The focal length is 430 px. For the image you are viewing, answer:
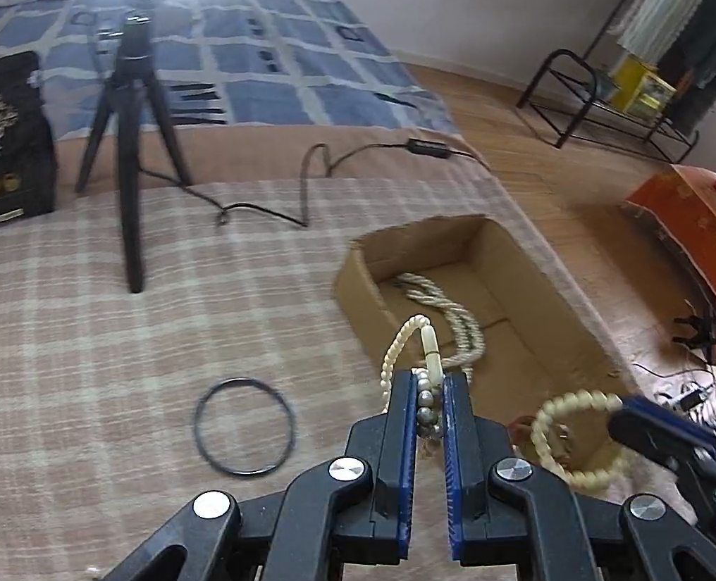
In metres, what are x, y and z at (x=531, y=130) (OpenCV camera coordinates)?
(0.741, -0.703, 1.701)

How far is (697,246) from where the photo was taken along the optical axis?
49.68 inches

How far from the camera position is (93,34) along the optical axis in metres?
0.554

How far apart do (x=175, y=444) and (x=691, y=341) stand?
1390 millimetres

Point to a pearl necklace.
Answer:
[404, 341]

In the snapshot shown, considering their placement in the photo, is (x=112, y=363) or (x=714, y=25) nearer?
(x=112, y=363)

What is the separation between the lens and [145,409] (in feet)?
0.865

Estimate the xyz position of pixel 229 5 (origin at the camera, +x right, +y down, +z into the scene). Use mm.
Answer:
(-307, -609, 774)

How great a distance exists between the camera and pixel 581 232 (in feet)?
4.212

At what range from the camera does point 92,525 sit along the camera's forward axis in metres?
0.203

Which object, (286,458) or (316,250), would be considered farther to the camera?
(316,250)

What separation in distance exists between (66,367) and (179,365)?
8.9cm

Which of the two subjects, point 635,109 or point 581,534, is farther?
point 635,109

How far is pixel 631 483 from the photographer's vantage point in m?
0.337

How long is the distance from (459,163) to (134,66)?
46.5cm

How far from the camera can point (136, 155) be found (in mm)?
278

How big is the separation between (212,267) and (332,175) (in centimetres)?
19.2

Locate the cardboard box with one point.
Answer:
(355, 288)

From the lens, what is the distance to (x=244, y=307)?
340mm
